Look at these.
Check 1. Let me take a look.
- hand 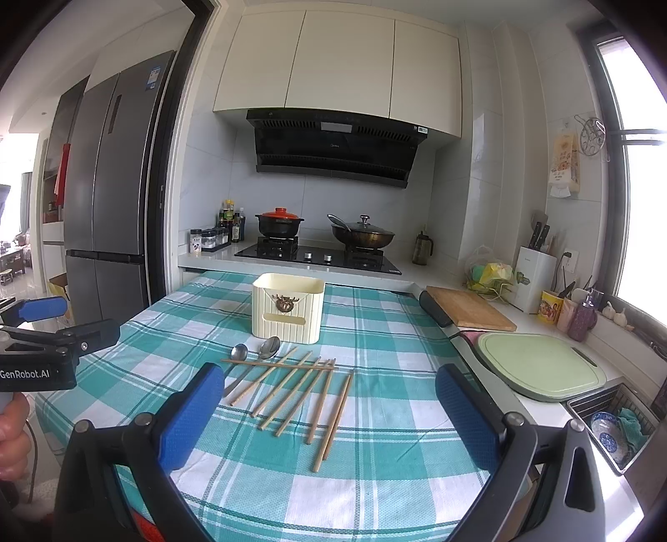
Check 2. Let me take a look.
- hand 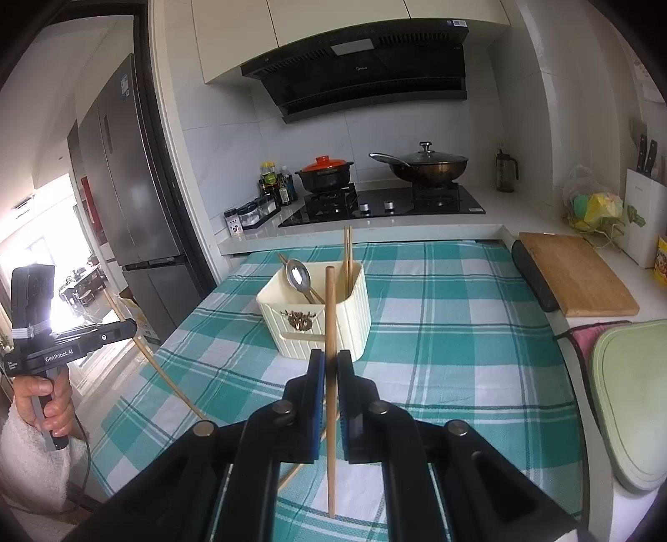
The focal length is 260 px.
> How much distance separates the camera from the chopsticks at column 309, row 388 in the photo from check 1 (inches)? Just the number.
17.0
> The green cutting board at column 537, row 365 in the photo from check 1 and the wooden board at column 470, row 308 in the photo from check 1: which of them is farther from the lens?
wooden board
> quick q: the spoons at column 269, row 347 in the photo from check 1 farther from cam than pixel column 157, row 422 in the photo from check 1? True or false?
True.
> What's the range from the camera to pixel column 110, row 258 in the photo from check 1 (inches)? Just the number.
37.8
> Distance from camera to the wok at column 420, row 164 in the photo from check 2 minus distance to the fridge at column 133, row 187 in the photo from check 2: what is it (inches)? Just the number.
-4.9
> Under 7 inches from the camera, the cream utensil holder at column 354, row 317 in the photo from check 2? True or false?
False.
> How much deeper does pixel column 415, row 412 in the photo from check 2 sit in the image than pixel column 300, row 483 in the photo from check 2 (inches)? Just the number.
2.2
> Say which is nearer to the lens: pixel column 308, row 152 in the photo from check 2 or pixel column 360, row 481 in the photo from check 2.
pixel column 360, row 481 in the photo from check 2
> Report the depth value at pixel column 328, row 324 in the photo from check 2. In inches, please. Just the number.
5.2
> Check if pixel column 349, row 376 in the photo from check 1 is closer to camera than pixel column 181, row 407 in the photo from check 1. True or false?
False.
